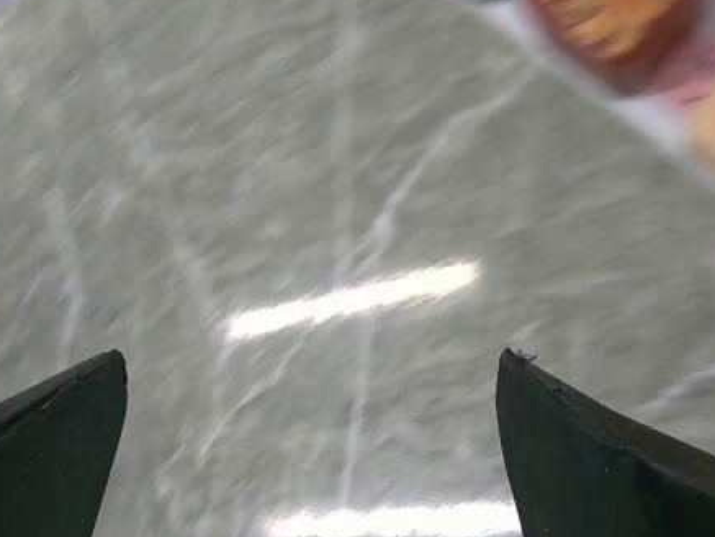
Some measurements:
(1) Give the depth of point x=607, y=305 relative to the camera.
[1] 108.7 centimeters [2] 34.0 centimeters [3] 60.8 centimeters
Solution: 2
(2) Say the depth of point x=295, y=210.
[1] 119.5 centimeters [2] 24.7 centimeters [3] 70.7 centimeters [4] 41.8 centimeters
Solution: 4
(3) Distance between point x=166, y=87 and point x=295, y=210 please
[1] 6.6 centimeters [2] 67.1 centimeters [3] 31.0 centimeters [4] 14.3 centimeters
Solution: 4
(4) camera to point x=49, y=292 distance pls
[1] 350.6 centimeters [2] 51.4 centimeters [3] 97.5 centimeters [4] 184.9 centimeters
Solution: 2
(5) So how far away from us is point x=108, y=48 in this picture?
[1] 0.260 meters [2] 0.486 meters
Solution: 2
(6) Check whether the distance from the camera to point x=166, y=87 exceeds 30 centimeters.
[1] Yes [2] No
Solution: 1
